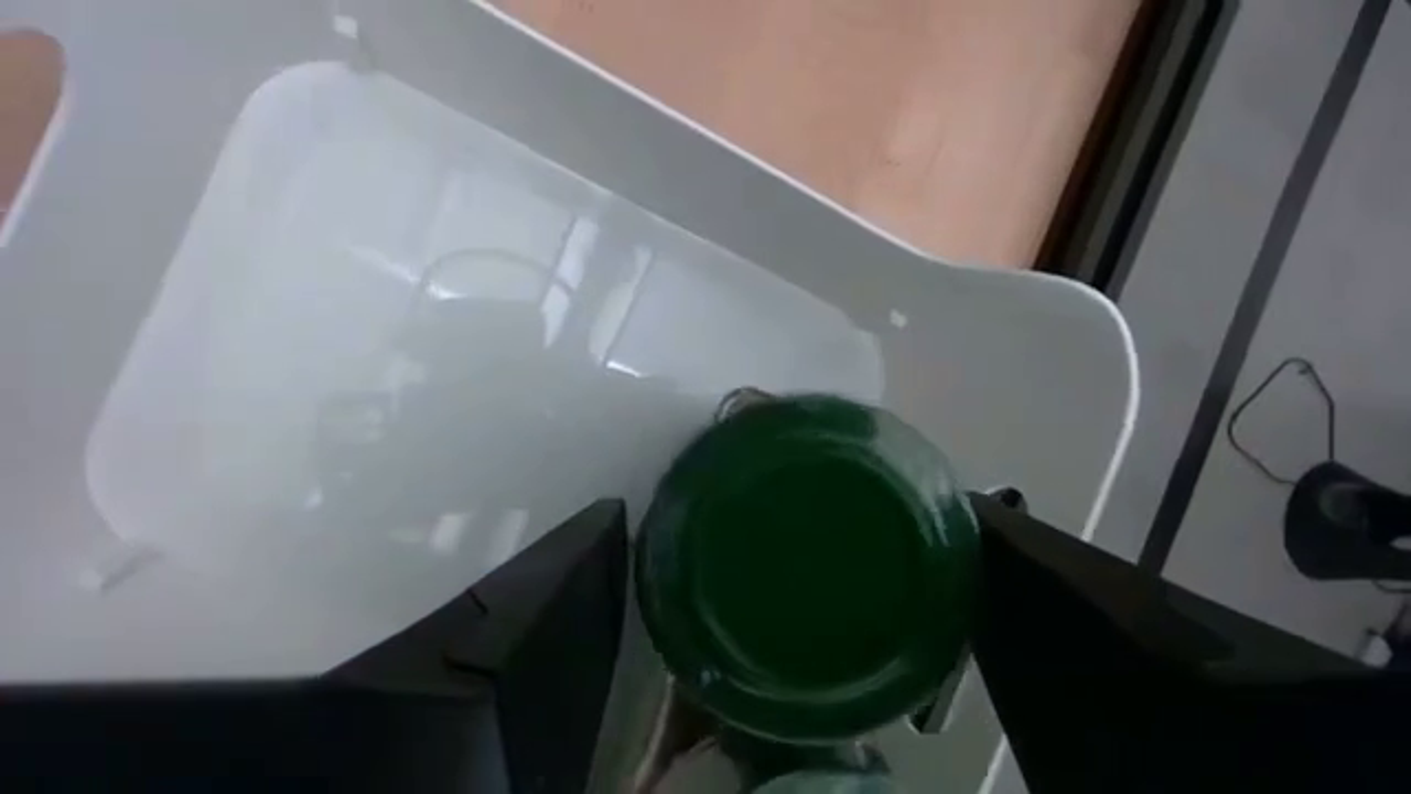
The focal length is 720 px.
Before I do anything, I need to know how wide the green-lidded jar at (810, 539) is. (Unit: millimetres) Maybe 42 mm.
